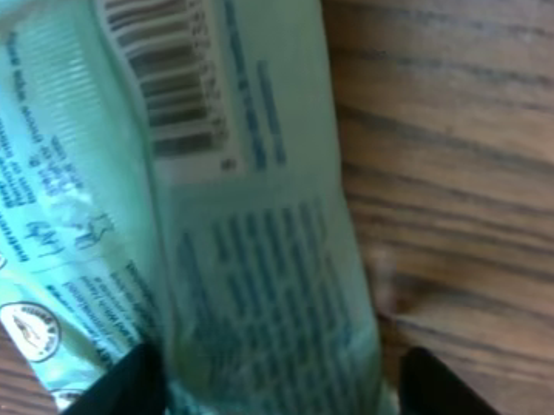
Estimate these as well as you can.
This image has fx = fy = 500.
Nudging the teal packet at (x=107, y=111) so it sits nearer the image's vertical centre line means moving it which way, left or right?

Right

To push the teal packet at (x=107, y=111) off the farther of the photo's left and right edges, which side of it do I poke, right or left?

Left

